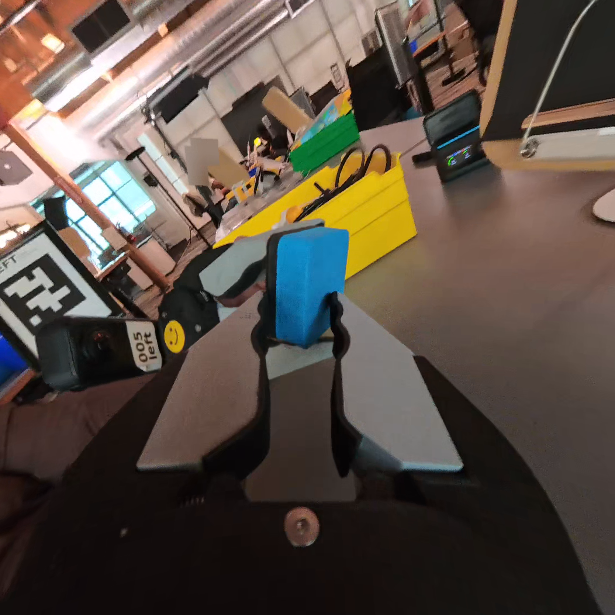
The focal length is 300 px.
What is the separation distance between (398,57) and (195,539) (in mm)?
1969

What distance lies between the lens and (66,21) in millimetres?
3770

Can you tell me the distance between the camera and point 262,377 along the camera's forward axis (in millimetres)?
84

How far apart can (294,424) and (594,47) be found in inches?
12.50

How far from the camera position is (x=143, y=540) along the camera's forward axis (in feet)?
0.15

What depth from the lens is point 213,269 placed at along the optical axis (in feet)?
0.71

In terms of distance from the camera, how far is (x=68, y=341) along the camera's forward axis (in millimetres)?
167

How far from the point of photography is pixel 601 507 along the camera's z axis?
128 mm

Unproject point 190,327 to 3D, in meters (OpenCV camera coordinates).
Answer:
(-0.091, 0.016, 0.226)

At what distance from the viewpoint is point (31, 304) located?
2.342 feet

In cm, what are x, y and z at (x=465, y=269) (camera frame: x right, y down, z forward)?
(15.2, -3.6, 29.4)

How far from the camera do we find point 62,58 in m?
3.40

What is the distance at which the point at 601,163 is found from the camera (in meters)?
0.18

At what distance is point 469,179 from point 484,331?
0.998 ft

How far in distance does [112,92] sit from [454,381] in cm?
699.1

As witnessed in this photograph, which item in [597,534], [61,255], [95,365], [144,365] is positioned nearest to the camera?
[597,534]

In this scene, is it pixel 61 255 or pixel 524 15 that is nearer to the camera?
pixel 524 15

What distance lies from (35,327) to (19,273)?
0.14 m

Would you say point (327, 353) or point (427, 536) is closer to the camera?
point (427, 536)

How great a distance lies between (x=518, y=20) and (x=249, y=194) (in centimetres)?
174.8

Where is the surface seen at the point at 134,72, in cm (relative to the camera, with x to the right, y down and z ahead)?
(-290.5, -389.8, 510.9)

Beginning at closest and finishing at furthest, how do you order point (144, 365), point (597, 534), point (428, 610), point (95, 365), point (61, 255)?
point (428, 610)
point (597, 534)
point (95, 365)
point (144, 365)
point (61, 255)

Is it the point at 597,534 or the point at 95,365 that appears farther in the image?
the point at 95,365
